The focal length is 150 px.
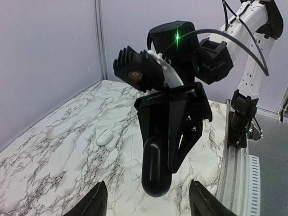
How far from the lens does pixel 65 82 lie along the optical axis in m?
0.683

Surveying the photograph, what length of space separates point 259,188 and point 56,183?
54.3 cm

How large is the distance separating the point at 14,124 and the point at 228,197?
0.787 meters

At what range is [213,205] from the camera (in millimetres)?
60

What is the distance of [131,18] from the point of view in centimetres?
67.6

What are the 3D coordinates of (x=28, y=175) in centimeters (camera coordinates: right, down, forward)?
(-35.6, 19.3, 33.3)

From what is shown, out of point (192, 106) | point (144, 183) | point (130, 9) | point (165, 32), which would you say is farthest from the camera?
point (130, 9)

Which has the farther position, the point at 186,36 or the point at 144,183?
the point at 186,36

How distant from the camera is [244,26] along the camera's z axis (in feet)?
0.728

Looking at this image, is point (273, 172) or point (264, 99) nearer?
point (273, 172)

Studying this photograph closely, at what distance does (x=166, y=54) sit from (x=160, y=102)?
0.082 meters

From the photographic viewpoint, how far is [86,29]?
0.700 m

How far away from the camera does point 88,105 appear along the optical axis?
0.648 m

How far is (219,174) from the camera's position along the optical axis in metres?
0.347

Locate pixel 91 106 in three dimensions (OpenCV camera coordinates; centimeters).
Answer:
(-24.4, -2.2, 64.3)

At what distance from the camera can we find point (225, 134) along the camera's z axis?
472 mm

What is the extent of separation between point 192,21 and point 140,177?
2.080 feet
